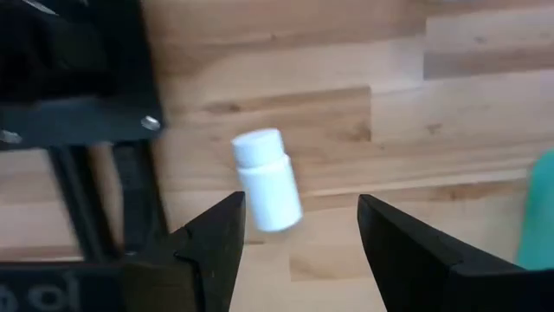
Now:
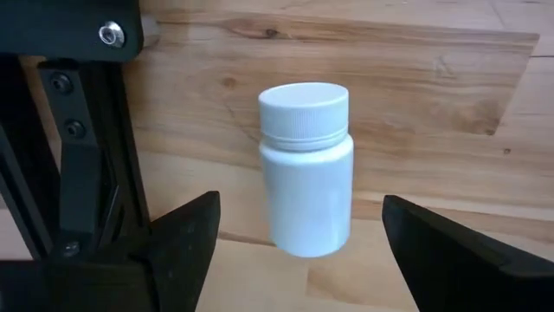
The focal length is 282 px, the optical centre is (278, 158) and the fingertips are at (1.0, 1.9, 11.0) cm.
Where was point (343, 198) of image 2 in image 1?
[290, 190]
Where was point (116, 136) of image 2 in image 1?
[151, 183]
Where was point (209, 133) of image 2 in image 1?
[206, 171]
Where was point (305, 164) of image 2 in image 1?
[265, 172]
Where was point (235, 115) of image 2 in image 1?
[221, 157]
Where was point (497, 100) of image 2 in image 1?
[363, 121]
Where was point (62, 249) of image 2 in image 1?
[123, 254]
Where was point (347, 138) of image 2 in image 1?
[285, 155]
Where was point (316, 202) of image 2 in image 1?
[276, 193]
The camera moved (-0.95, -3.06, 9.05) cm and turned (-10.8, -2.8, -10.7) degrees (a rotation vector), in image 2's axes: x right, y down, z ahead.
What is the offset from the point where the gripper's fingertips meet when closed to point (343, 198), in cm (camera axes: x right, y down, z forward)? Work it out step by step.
Match in image 1: (290, 190)
Lens distortion: small
With the camera's turn undone = (290, 190) rotated by (10.8, 2.8, 10.7) degrees = (303, 140)
Shift in y = 140 - 198 = -58 px
Pixels from centre = 140 - 158 = -18 px
Depth = (focal length * move down - pixels from centre * move ahead) / shift = (282 * (-3.06) - (-18) * 9.05) / (-58) = (-862.92 - (-162.9)) / (-58) = -700.02 / (-58) = 12.1 cm
Right of the camera = (x - centre x) * depth / focal length = (343 - 278) * 12.1 / 282 = 2.8 cm
Down from the camera = (y - centre y) * depth / focal length = (198 - 158) * 12.1 / 282 = 1.7 cm
From the fingertips = (right, down, depth) - fingertips = (2.8, 1.7, 12.1) - (1.0, 1.9, 11.0) = (1.8, -0.2, 1.1) cm
Between the fingers? maybe
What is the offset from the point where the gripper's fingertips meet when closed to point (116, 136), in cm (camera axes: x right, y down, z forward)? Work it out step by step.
Match in image 1: (151, 183)
Lens distortion: small
With the camera's turn undone = (151, 183) rotated by (10.8, 2.8, 10.7) degrees = (169, 107)
Shift in x = 169 - 116 = 53 px
Pixels from centre = 169 - 278 = -109 px
Depth = (focal length * move right - pixels from centre * move ahead) / shift = (282 * (-0.95) - (-109) * 9.05) / 53 = (-267.9 - (-986.45)) / 53 = 718.55 / 53 = 13.6 cm
Right of the camera: about -8.0 cm
Down from the camera: about -1.1 cm
From the fingertips = (right, down, depth) - fingertips = (-8.0, -1.1, 13.6) - (1.0, 1.9, 11.0) = (-9.0, -3.0, 2.6) cm
Between the fingers? no
